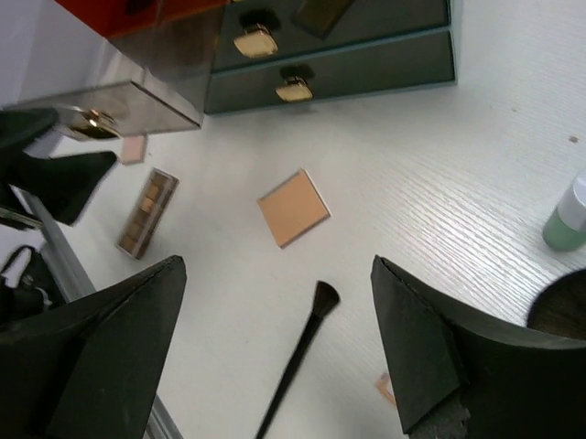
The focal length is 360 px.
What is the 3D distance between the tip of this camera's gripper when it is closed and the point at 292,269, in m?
0.248

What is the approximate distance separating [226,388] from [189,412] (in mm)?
60

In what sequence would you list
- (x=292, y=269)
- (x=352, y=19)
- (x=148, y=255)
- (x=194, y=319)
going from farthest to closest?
1. (x=148, y=255)
2. (x=194, y=319)
3. (x=292, y=269)
4. (x=352, y=19)

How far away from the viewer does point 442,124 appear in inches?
14.14

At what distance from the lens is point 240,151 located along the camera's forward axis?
47.4 cm

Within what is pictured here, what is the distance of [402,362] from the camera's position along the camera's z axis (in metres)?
0.111

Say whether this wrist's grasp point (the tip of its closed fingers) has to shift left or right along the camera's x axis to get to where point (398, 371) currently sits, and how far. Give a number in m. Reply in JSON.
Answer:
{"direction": "right", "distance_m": 0.040}

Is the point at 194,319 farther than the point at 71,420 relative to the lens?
Yes

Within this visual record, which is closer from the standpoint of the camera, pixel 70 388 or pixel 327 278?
pixel 70 388

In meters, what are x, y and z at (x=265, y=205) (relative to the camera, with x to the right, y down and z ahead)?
(-0.032, -0.023, 0.425)

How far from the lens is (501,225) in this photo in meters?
0.313

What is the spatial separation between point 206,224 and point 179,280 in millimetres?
332

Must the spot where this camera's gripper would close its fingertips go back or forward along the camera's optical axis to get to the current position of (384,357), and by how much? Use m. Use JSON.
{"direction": "forward", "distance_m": 0.180}

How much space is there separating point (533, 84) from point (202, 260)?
402 mm

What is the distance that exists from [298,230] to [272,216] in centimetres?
4.0

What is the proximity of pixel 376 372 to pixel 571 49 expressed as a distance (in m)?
0.343

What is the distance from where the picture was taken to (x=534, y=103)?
32.5 centimetres

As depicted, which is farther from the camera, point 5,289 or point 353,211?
point 5,289

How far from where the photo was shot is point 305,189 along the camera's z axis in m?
0.404

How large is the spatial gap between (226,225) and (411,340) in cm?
37.2

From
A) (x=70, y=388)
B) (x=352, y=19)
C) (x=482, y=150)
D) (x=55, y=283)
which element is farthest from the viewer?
(x=55, y=283)

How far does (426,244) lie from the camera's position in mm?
338

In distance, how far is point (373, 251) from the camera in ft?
1.179

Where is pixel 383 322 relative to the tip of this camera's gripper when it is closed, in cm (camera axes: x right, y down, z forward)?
(4.0, 2.0, -1.6)

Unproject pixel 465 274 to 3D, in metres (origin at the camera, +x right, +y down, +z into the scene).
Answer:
(0.153, 0.044, 0.316)

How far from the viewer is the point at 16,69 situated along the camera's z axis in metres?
0.613

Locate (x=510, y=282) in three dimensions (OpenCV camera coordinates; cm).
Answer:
(18.3, 4.8, 29.9)
